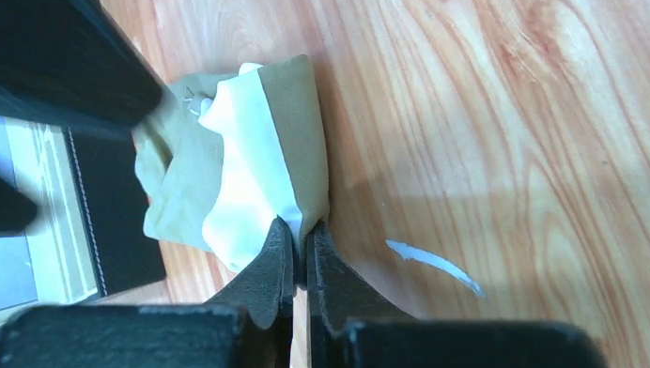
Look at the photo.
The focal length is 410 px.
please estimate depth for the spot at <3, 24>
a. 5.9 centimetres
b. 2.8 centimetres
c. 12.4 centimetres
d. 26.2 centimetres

a. 5.9 centimetres

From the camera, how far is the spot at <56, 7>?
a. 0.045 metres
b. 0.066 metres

b. 0.066 metres

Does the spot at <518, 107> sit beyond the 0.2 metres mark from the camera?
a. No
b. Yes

a. No

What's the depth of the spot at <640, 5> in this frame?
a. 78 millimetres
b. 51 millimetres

a. 78 millimetres

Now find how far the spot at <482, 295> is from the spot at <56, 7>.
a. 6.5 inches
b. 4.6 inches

b. 4.6 inches

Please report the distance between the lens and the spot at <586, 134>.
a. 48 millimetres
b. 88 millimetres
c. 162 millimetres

b. 88 millimetres

